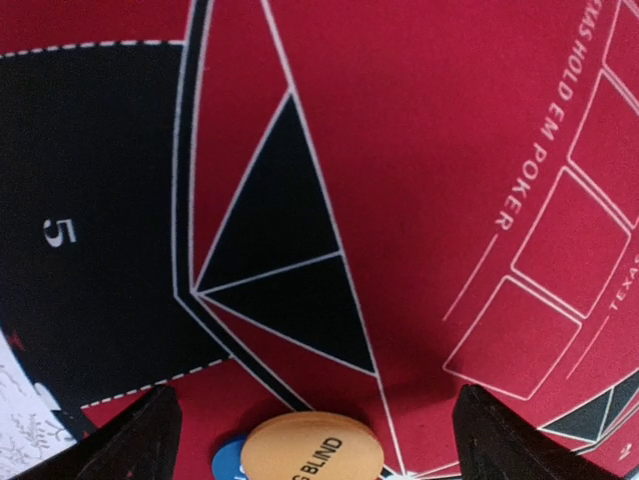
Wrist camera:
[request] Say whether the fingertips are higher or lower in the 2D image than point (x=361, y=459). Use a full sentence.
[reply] In the 2D image, the fingertips appear higher than point (x=361, y=459).
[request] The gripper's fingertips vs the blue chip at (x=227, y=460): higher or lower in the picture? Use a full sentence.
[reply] In the picture, the gripper's fingertips appear higher than the blue chip at (x=227, y=460).
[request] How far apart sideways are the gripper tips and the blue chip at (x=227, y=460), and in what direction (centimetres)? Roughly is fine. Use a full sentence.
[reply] The left/right gap between the gripper fingers and the blue chip at (x=227, y=460) measures 3 cm to the left.
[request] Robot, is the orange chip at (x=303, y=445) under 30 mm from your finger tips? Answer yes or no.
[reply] Yes.
